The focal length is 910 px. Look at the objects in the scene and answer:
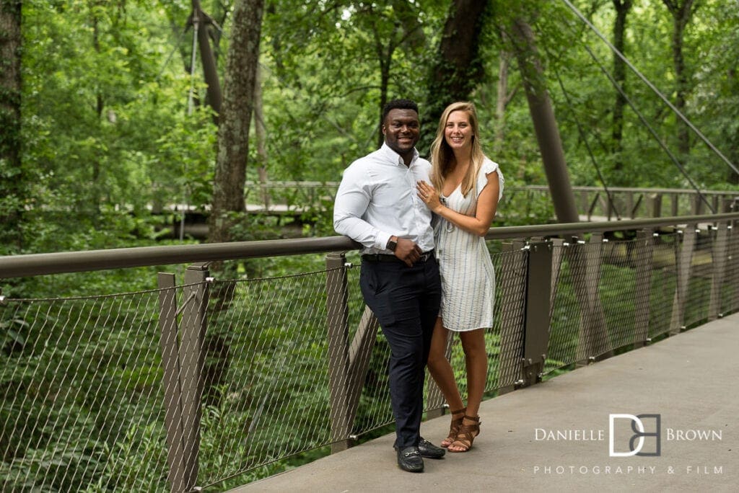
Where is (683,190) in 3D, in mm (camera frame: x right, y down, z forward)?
(9875, -1761, 28625)

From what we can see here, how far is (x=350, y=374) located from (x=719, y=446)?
1969mm

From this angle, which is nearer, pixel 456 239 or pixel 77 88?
pixel 456 239

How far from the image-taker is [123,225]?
63.0 ft

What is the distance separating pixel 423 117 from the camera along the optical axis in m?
13.5

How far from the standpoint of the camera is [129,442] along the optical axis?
4.20 m

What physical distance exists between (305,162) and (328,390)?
11.9m

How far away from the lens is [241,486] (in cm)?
405

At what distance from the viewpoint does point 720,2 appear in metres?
25.3

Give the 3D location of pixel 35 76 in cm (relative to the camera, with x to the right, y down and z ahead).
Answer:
(-572, -291, 1558)

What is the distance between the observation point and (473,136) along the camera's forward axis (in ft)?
14.4

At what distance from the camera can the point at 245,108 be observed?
511 inches

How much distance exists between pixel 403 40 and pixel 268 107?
28.7m

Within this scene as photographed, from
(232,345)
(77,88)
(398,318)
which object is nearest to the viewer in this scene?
(398,318)

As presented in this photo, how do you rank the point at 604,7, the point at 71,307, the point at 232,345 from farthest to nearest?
the point at 604,7, the point at 232,345, the point at 71,307

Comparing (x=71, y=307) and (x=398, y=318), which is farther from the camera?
(x=398, y=318)

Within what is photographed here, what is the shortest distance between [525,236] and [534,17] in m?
9.85

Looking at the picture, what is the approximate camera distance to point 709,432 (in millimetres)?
5051

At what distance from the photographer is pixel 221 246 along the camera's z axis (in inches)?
151

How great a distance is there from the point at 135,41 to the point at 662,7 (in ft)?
70.5

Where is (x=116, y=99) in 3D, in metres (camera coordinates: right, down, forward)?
(-6.40, -3.72, 23.00)

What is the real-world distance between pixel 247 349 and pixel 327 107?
12.0 m

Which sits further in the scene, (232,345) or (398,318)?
(232,345)
